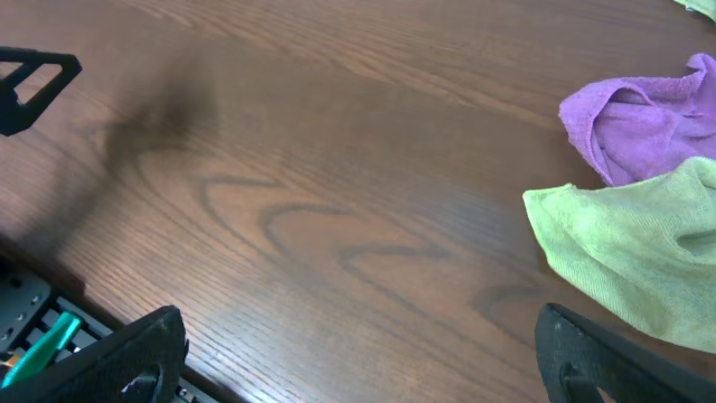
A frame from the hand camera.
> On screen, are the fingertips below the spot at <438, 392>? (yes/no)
No.
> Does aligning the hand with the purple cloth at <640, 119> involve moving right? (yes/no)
yes
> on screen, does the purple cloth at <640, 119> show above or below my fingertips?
The purple cloth at <640, 119> appears above the fingertips in the picture.
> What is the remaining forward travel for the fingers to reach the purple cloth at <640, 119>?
The purple cloth at <640, 119>: 10.8 in.
